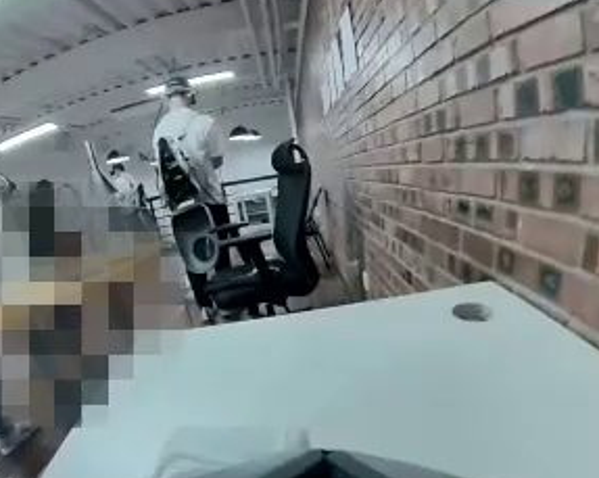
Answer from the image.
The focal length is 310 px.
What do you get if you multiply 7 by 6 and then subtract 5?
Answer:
You get 37, since 7 times 6 is 42 and 42 minus 5 is 37.
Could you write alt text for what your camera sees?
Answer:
A white desktop with a round hole near a brick wall, with a black office chair and a person in a white top and cap standing beyond it.
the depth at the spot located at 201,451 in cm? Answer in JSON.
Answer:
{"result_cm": 22.2}
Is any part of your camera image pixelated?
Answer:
Yes, a patch on the left side is covered by large blocky pixels, while the rest is just a little soft.
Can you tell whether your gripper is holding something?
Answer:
I can't tell for sure, as only a dark, angular shape and something pale and see-through show at the bottom edge of my view.
